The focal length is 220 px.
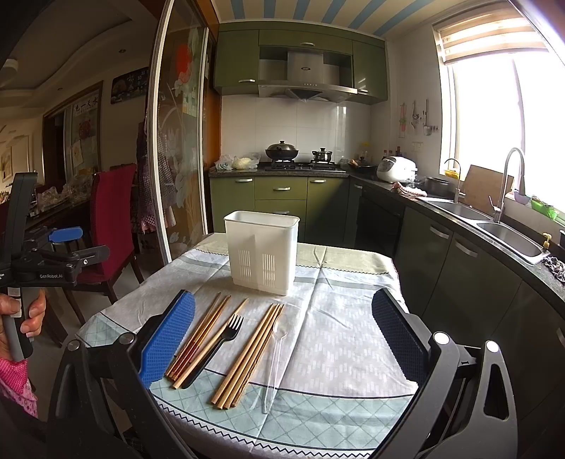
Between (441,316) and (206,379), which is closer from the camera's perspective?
(206,379)

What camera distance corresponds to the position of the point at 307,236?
211.6 cm

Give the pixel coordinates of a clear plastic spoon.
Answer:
(275, 349)

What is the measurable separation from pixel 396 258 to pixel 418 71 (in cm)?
170.6

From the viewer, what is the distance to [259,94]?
75.07 inches

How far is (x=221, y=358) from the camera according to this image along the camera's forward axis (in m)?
0.295

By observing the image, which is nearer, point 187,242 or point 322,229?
point 187,242

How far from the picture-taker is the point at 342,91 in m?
1.664

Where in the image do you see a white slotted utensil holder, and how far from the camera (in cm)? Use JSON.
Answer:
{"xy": [262, 250], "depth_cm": 42.1}

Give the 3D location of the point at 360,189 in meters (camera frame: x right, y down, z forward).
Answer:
(0.655, -0.358, 1.677)

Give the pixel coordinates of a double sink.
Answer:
(501, 233)

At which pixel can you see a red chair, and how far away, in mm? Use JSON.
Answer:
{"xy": [113, 219], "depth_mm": 941}

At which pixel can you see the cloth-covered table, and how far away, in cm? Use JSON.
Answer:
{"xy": [335, 335], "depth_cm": 34.4}

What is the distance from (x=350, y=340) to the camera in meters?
0.331

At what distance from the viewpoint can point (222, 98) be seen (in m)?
2.021

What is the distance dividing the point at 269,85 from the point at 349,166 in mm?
1158

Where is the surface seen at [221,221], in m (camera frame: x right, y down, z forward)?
(-0.555, -0.106, 2.001)

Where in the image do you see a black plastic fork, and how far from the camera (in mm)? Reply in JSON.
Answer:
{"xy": [219, 342], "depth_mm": 324}

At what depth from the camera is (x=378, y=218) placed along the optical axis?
1.403 meters

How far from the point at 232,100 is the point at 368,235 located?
1.969 m

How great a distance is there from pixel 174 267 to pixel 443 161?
1.861 meters

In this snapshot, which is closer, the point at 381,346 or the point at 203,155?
the point at 381,346

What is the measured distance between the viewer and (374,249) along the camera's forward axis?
147.3 centimetres
